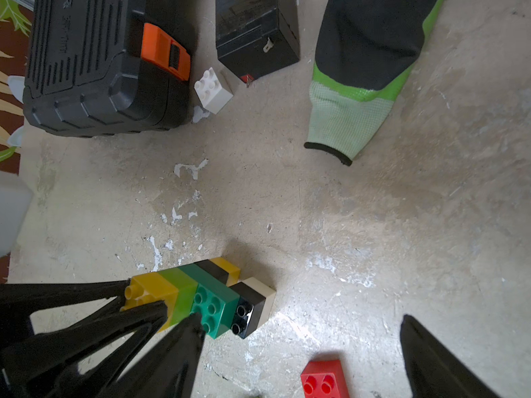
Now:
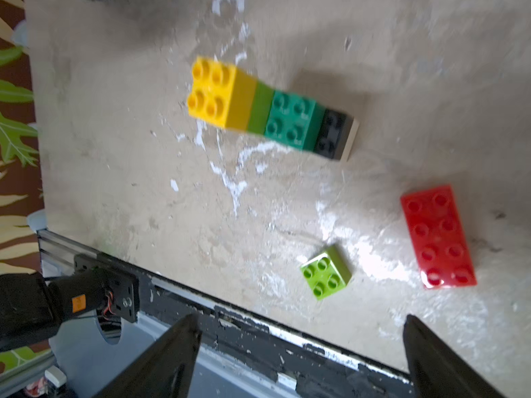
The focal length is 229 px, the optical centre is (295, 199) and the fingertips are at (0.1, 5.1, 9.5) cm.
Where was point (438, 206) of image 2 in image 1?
[325, 392]
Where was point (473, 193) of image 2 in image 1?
[358, 372]
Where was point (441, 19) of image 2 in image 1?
[329, 230]
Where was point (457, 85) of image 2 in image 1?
[342, 282]
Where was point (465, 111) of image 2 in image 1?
[348, 304]
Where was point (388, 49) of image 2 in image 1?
[296, 241]
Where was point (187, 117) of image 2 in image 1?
[147, 251]
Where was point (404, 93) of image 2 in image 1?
[307, 277]
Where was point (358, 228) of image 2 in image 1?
[277, 385]
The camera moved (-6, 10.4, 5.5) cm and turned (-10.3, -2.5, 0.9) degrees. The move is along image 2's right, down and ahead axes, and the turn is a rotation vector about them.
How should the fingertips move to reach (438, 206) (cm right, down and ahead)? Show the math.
Match in image 1: (325, 392)
Lens distortion: small, but non-square pixels can throw off triangulation
Depth by eye ≈ 15.1 cm
Right of the camera = (x − centre x) × depth ÷ focal length = (438 − 295) × 15.1 ÷ 229 = 9.4 cm
Down from the camera = (y − centre y) × depth ÷ focal length = (206 − 199) × 15.1 ÷ 229 = 0.5 cm
From the fingertips = (right, down, depth) − fingertips = (9.4, 0.5, 15.1) − (0.1, 5.1, 9.5) = (9.3, -4.6, 5.6) cm
If I closed now, would that point be between the fingertips? no
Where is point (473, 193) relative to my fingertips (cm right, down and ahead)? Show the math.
Match in image 1: (358, 372)
Lens distortion: small, but non-square pixels can throw off triangulation
Depth by eye ≈ 16.0 cm
Right of the camera = (x − centre x) × depth ÷ focal length = (473 − 295) × 16.0 ÷ 229 = 12.4 cm
Down from the camera = (y − centre y) × depth ÷ focal length = (193 − 199) × 16.0 ÷ 229 = -0.4 cm
From the fingertips = (right, down, depth) − fingertips = (12.4, -0.4, 16.0) − (0.1, 5.1, 9.5) = (12.3, -5.5, 6.5) cm
If I closed now, would that point be between the fingertips? no
